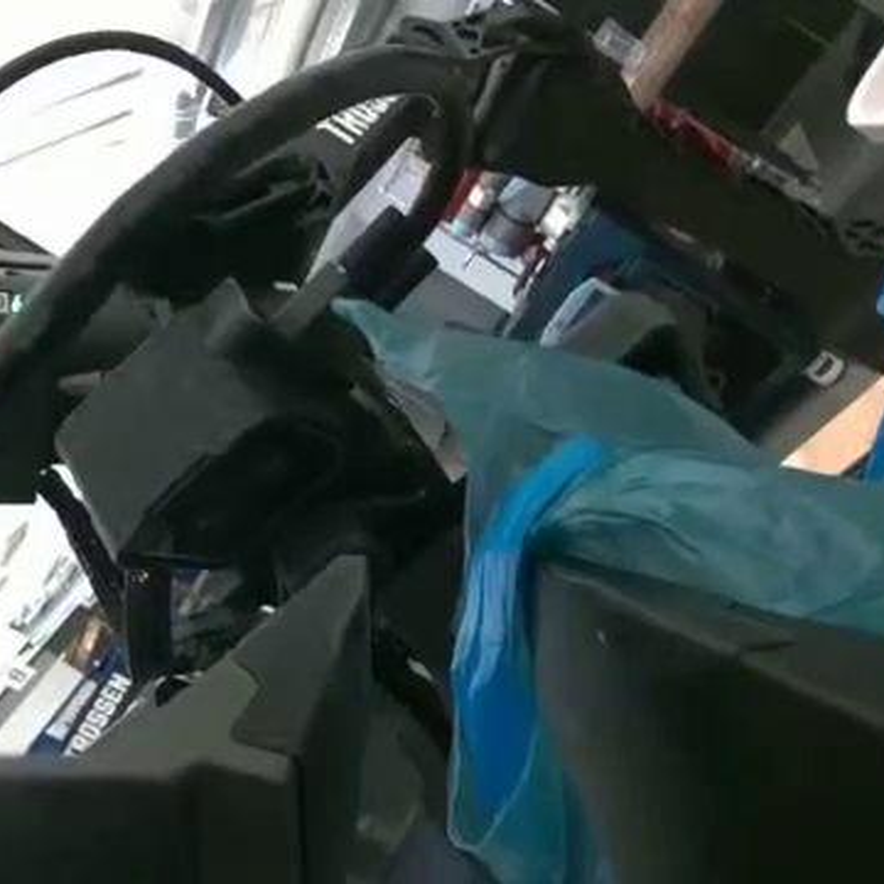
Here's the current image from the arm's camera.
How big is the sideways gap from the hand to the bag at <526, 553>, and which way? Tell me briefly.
Around 1.0 centimeters to the right.
